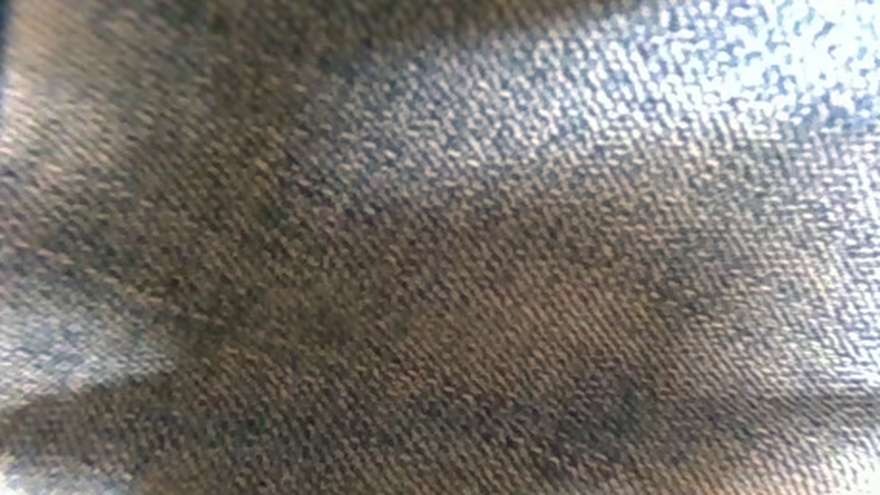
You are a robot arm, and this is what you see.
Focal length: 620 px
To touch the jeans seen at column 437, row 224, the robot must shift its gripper 0 cm left, 5 cm up and 1 cm back.
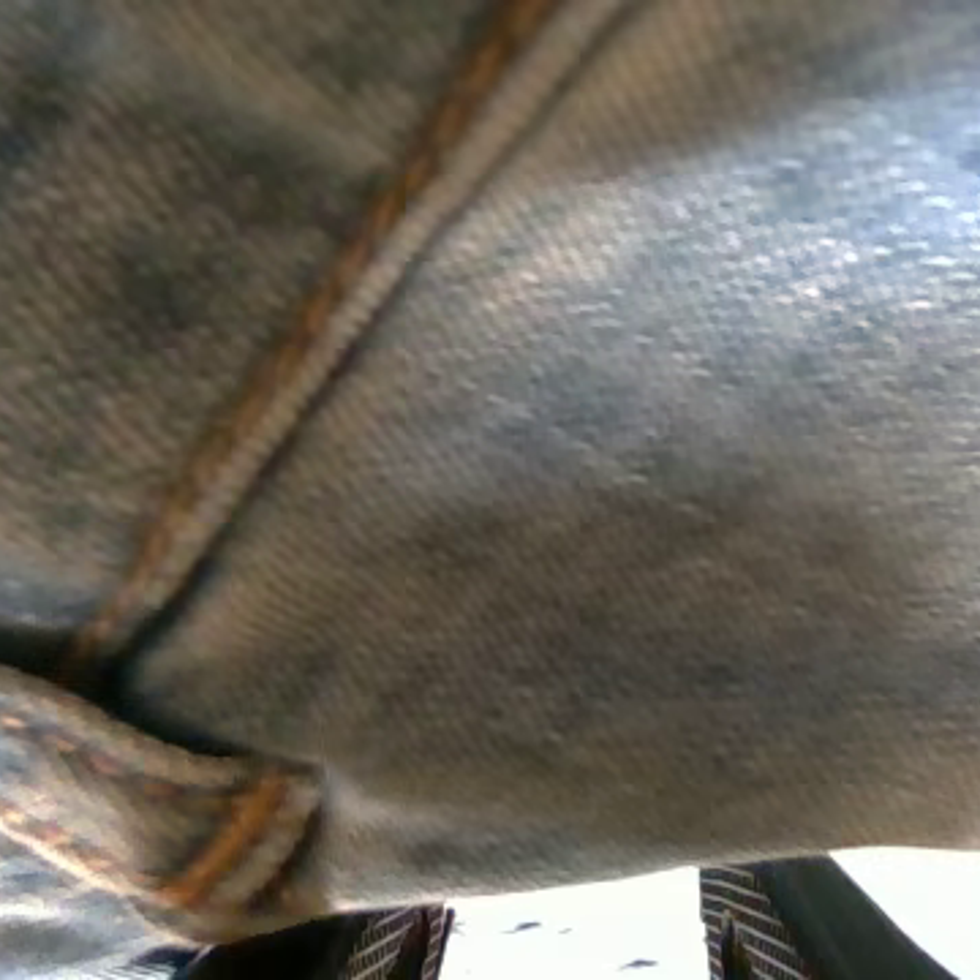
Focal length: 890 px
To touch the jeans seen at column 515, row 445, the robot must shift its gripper 0 cm left, 5 cm up and 1 cm back.
